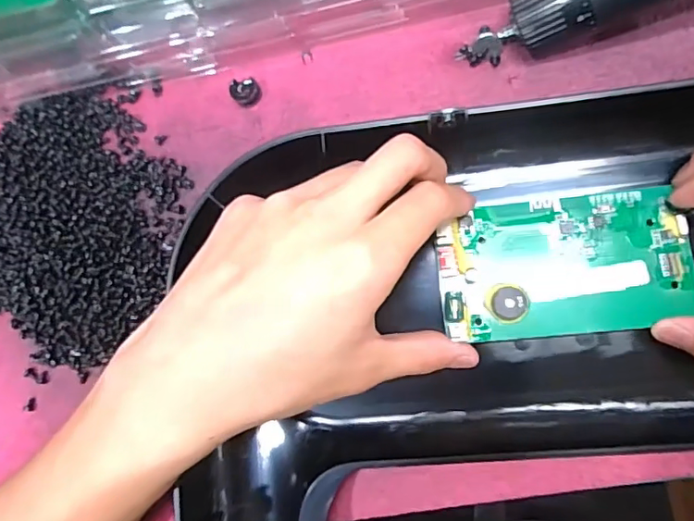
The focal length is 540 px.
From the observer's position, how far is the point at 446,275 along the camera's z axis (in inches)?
9.43

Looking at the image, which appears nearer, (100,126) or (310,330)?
(310,330)

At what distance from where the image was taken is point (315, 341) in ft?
0.62

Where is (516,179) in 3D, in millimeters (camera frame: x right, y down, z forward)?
(78, -37, 247)

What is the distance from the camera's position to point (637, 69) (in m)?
0.25

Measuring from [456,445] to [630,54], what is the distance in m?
0.20

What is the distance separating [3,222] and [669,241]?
31.4 cm

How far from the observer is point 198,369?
0.19 metres

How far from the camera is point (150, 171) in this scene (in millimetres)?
272

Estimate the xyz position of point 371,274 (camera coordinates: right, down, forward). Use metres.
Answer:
(0.008, 0.005, 0.187)

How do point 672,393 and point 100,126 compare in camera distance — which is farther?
point 100,126

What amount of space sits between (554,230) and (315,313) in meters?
0.12

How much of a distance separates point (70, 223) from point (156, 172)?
1.95 inches

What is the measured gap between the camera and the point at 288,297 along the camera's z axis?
18.5 cm

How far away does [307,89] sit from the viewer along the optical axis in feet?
0.88

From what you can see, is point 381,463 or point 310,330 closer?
point 310,330

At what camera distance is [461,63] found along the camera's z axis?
26.1 cm

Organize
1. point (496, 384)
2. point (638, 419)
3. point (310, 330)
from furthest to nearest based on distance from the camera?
point (496, 384)
point (638, 419)
point (310, 330)

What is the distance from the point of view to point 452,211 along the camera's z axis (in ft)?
0.70

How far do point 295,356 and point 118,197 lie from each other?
0.476 ft

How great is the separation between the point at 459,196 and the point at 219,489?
167mm

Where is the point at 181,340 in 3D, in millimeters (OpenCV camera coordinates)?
(-58, 28, 191)

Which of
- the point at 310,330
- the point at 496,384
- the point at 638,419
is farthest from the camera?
the point at 496,384
